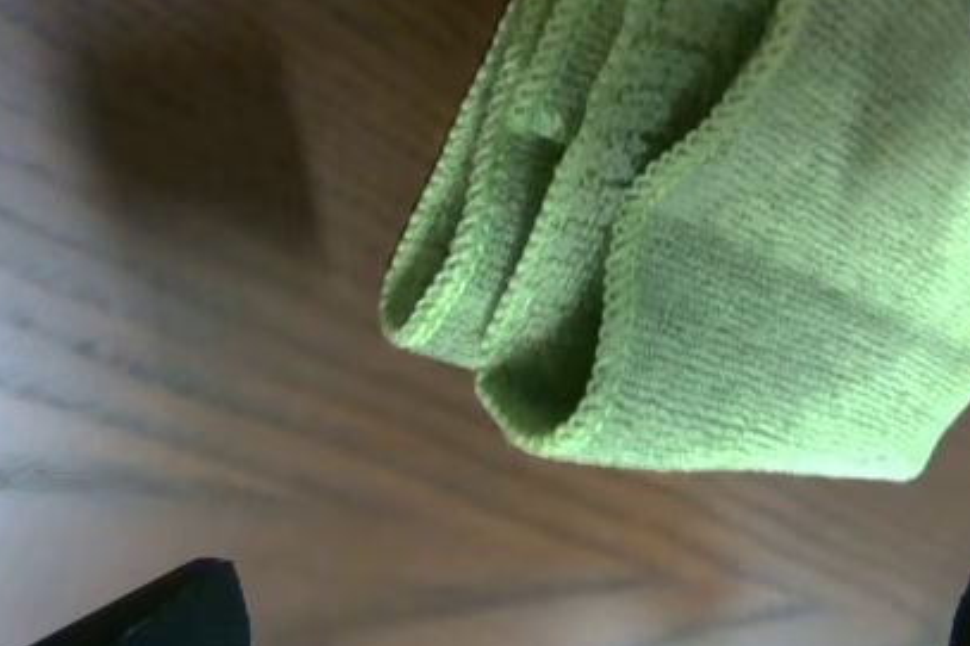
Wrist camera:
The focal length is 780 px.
**Describe the move, relative to the hand, that would put the fingertips at the cloth @ 742,232. Use cm.**
2.5 cm right; 3.1 cm up; 4.9 cm forward

